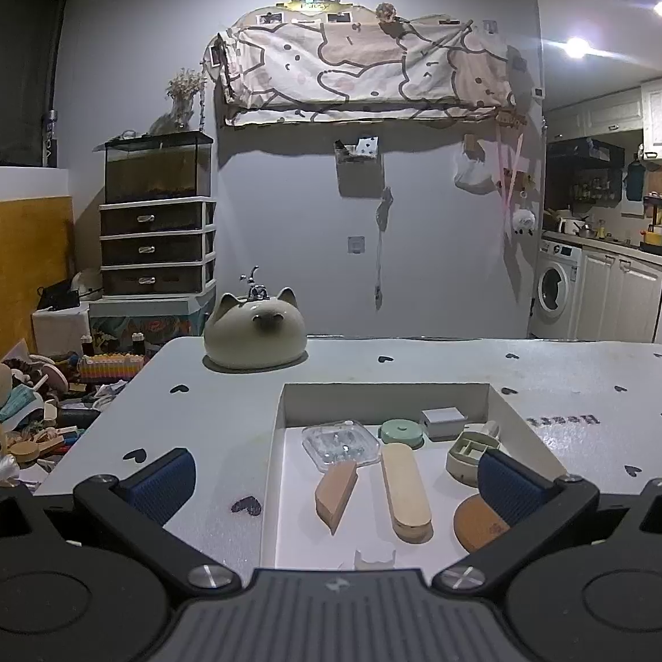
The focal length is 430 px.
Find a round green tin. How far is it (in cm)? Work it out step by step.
Pixel: (398, 433)
Edge pixels: (379, 427), (425, 438)
Size in the image = √((425 − 379)² + (438 − 427)²) = 47 px
Physical size ≈ 5.4 cm
Distance from the camera = focal length × physical size / size in the image = 430 × 5.4 / 47 = 49.4 cm
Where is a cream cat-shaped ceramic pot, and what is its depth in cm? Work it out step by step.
Pixel: (253, 335)
Edge pixels: (205, 324), (305, 324)
Size in the image = 305 − 205 = 100 px
Physical size ≈ 16.5 cm
Distance from the camera = focal length × physical size / size in the image = 430 × 16.5 / 100 = 71.0 cm
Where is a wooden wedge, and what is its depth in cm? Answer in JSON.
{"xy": [335, 496], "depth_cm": 36.8}
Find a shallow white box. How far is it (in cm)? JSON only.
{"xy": [520, 421], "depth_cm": 43.9}
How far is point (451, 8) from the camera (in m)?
1.07
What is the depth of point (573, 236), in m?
2.67
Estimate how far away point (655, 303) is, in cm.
185.5
